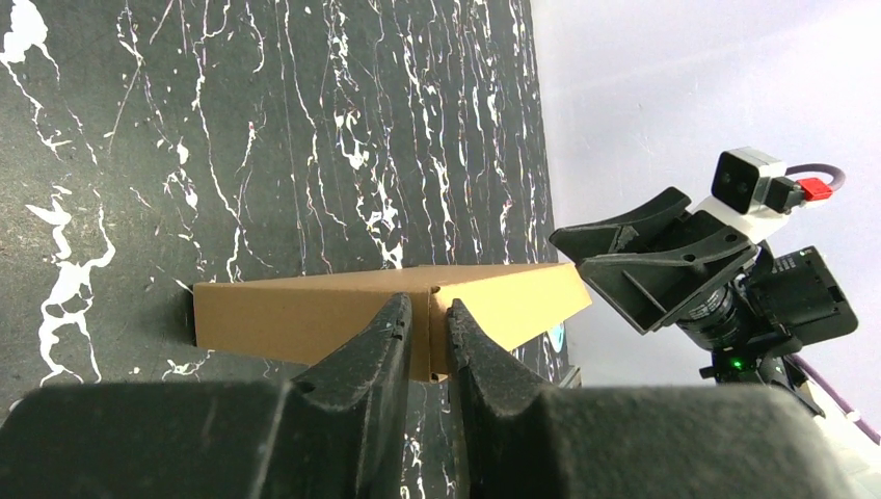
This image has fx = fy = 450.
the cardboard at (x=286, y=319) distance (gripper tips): 6.4 cm.
